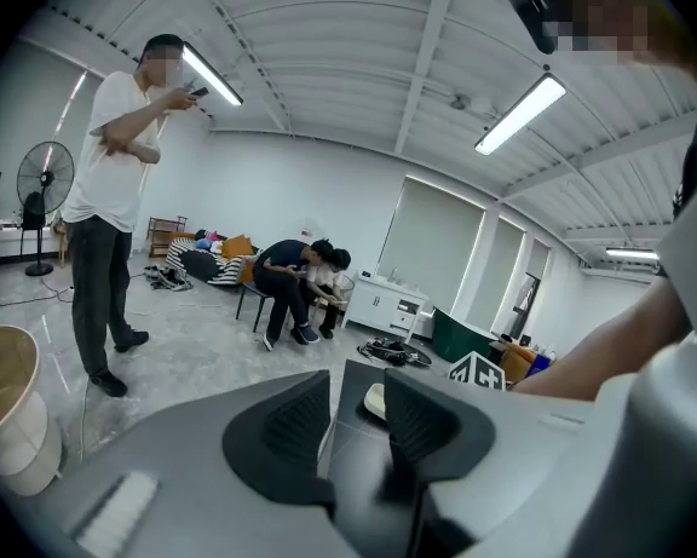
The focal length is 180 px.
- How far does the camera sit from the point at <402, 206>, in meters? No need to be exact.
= 2.88
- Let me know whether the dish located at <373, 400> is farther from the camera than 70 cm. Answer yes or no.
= No.
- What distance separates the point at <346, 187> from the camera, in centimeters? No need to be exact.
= 288
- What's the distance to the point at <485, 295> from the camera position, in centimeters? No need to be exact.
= 299
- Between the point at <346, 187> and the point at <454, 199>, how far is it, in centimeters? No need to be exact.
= 190
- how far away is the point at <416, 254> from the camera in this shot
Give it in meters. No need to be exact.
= 2.96
